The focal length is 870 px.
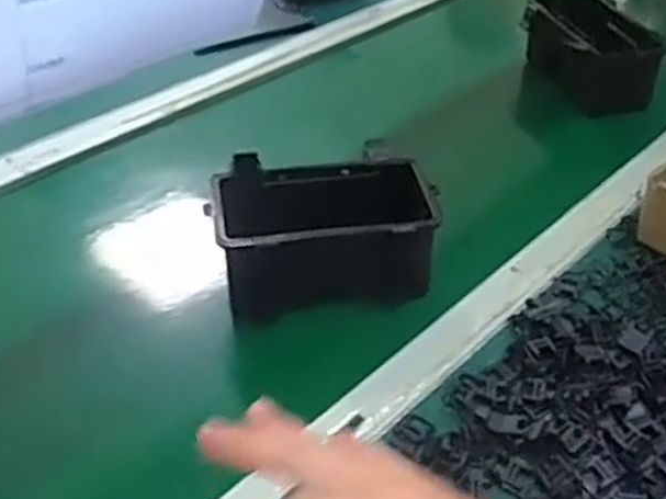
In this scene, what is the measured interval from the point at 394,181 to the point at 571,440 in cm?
25.0

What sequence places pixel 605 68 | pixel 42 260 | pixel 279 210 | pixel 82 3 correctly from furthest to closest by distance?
pixel 42 260 > pixel 605 68 > pixel 279 210 > pixel 82 3

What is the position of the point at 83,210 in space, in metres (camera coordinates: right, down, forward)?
(-0.489, -0.079, 1.816)

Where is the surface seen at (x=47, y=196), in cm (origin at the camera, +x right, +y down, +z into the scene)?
(-54.3, -10.2, 176.6)

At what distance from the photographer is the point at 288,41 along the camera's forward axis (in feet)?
3.542

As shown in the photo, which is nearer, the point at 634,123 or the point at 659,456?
the point at 659,456

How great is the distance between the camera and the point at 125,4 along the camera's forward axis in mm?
351

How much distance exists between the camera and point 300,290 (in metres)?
0.694

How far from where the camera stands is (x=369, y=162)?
0.730 m

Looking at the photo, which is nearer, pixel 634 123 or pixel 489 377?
pixel 489 377

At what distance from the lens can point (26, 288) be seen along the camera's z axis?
6.007 feet

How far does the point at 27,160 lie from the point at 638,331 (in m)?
0.570

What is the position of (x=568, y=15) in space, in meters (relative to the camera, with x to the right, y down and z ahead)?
(0.272, -0.270, 0.977)

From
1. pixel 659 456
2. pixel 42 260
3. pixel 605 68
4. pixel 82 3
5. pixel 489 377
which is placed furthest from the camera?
pixel 42 260

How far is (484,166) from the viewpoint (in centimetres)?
97.1

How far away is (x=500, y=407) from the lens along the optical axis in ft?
1.993

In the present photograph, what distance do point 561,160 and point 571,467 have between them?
19.19 inches

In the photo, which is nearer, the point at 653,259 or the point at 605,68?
the point at 653,259

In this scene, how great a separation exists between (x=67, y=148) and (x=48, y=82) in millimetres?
538

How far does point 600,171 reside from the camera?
956 mm

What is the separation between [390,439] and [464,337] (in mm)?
118

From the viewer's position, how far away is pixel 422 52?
1.242m

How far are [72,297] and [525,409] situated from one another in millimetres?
1433
